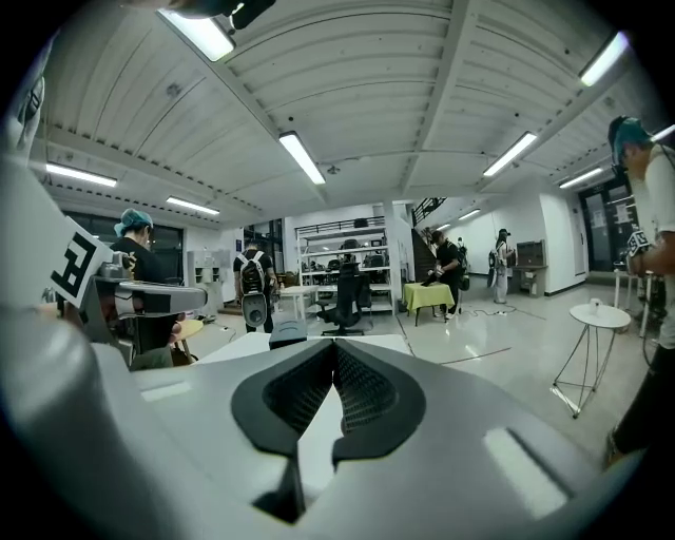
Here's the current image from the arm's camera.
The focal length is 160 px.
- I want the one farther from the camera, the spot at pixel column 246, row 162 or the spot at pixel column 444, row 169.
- the spot at pixel column 444, row 169
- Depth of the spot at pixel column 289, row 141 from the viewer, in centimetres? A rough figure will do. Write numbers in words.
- one hundred forty-seven centimetres
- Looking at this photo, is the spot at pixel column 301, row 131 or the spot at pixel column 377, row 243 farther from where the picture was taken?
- the spot at pixel column 377, row 243
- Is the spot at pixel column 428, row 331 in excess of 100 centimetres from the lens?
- yes
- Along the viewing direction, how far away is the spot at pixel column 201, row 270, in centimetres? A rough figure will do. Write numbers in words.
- three hundred sixty-eight centimetres
